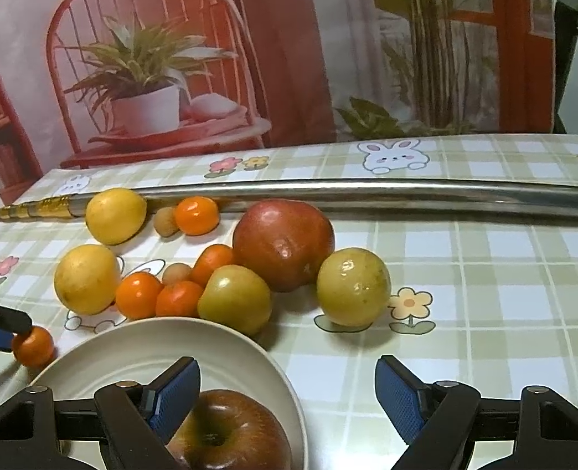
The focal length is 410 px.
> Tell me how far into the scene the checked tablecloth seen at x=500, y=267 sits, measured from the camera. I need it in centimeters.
around 27.2 cm
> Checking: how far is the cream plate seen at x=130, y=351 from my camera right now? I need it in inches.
around 10.2 in
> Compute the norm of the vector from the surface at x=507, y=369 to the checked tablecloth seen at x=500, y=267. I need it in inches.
around 3.5 in
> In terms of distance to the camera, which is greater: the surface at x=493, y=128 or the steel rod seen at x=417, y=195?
the surface at x=493, y=128
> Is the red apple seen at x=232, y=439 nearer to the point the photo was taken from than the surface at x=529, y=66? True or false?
true
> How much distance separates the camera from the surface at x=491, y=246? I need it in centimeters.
around 29.1 cm
